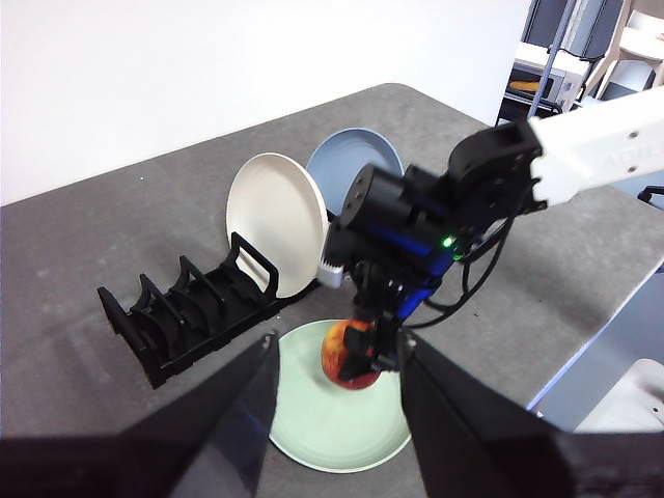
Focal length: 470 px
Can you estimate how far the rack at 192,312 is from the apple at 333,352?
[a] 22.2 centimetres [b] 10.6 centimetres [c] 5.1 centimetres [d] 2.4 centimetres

[a] 22.2 centimetres

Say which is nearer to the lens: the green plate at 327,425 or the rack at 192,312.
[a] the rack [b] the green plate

[b] the green plate

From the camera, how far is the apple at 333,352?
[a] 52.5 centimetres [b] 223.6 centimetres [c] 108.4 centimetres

[a] 52.5 centimetres

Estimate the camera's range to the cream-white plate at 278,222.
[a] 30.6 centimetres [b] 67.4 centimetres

[b] 67.4 centimetres

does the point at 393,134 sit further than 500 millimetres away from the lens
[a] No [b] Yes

[b] Yes

